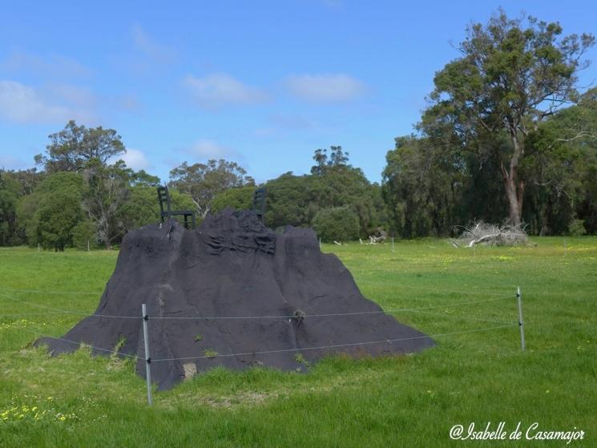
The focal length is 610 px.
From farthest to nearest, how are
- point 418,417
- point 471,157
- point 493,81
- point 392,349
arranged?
point 471,157
point 493,81
point 392,349
point 418,417

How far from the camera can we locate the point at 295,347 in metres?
10.7

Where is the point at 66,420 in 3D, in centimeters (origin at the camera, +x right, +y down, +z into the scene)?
(-289, 245, 767)

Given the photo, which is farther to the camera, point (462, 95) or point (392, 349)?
point (462, 95)

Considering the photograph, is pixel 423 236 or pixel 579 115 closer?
pixel 579 115

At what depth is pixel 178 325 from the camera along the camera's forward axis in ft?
33.9

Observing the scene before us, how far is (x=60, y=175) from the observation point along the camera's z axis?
77000 millimetres

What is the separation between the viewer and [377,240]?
217 ft

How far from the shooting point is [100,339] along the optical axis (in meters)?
11.7

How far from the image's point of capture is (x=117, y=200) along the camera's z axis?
71688 mm

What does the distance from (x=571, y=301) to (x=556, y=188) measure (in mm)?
47644

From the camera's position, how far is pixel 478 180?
6675 cm

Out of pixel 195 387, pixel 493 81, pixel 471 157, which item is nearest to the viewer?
pixel 195 387

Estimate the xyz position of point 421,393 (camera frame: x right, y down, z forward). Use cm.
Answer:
(171, 236, 856)

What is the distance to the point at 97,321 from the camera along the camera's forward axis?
12.3m

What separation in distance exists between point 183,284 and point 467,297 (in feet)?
37.2

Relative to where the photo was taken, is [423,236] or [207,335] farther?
[423,236]

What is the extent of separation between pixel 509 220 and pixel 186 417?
173 feet

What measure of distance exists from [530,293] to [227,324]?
43.1 feet

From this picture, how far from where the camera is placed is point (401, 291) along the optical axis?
21938 mm

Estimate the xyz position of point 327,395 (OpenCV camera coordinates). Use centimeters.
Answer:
(41, 241, 863)

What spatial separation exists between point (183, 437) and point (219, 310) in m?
4.23

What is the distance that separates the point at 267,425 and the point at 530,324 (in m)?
9.44
